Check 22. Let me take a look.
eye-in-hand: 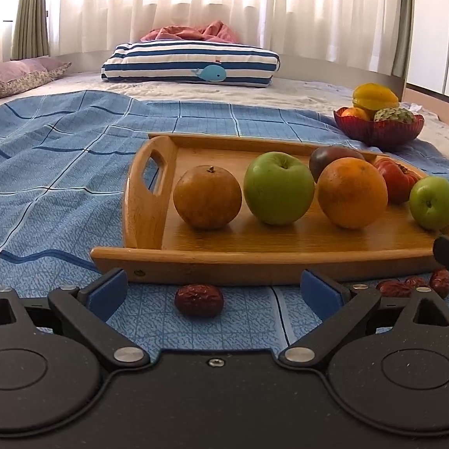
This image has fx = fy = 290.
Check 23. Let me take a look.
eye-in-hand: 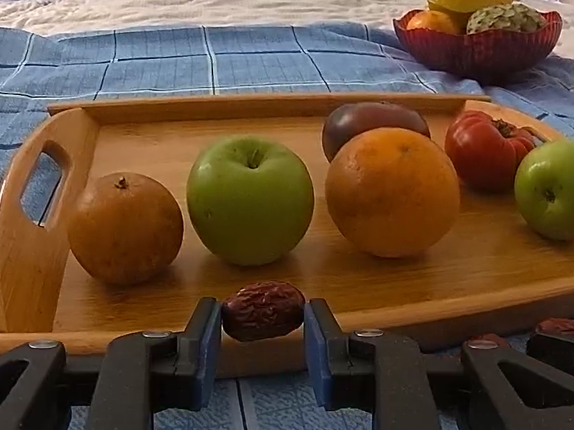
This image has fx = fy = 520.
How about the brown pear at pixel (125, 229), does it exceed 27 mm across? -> yes
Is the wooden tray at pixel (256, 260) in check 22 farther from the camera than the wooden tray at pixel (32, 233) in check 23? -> no
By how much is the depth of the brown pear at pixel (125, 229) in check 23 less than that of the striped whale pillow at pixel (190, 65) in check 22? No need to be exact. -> 836 mm
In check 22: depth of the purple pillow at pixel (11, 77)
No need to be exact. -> 976 mm
